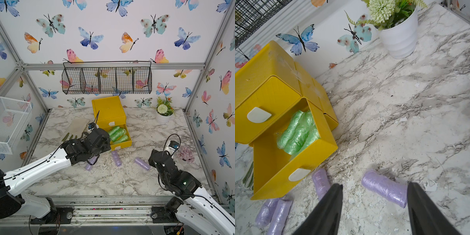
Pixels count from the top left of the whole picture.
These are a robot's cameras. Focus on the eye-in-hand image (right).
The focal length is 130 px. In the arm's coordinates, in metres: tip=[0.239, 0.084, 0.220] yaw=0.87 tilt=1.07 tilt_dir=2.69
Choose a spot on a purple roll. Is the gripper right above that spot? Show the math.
Purple roll: at (385, 190)
Where the gripper would land: (416, 200)
Gap right in the image: about -0.051 m
Gap up in the image: about 0.014 m
Image right, in the arm's axes = (cos(yaw), sin(yaw)) = (cos(0.87), sin(0.87)) = (0.645, 0.764)
Image up, in the arm's axes = (-sin(yaw), cos(yaw)) = (-0.764, 0.645)
Move = gap right * image right + gap up * image up = -0.051 * (0.645, 0.764) + 0.014 * (-0.764, 0.645) = (-0.044, -0.030) m
Goal = tip + move = (0.239, 0.084) + (-0.044, -0.030) = (0.195, 0.054) m
Distance to move = sqrt((-0.044)^2 + (-0.030)^2) = 0.053 m
Lined up (within 0.02 m)? 0.053 >= 0.02, so no
